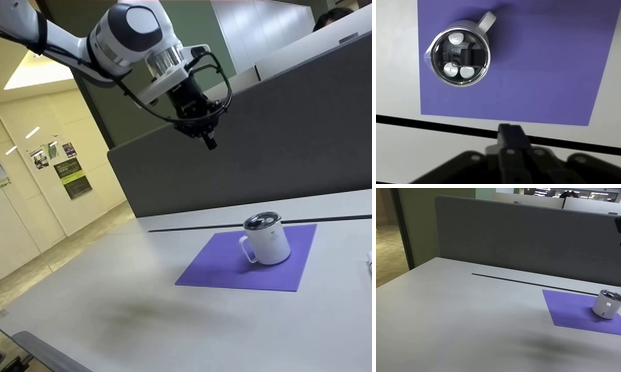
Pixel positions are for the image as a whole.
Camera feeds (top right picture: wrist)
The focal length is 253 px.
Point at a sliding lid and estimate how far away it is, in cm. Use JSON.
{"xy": [454, 55], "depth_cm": 36.2}
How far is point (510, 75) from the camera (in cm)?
46.0
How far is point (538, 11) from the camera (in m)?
0.411
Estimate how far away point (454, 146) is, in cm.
53.4
